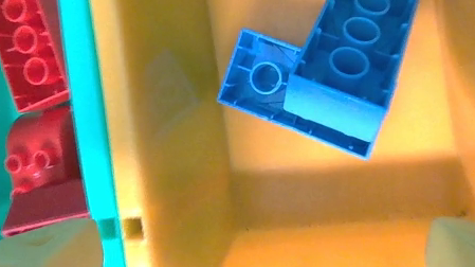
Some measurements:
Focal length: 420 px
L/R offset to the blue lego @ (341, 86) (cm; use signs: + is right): 2.5
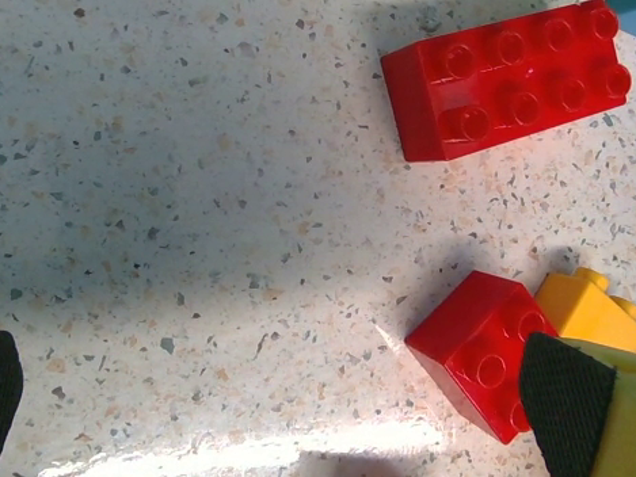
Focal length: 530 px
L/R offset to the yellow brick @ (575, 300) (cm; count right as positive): 8.9
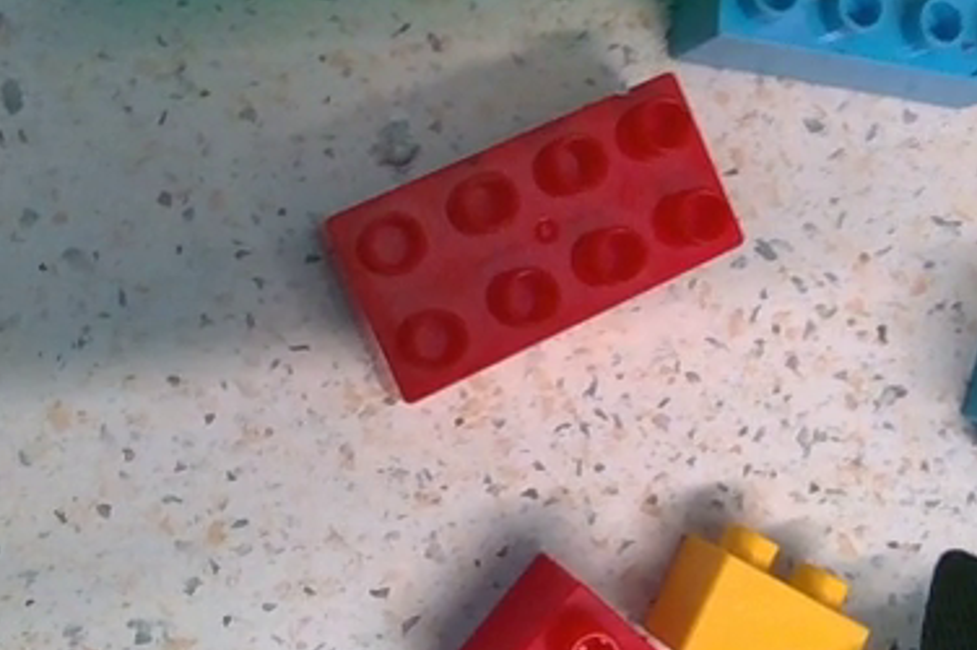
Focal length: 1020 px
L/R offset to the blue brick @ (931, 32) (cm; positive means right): 8.4
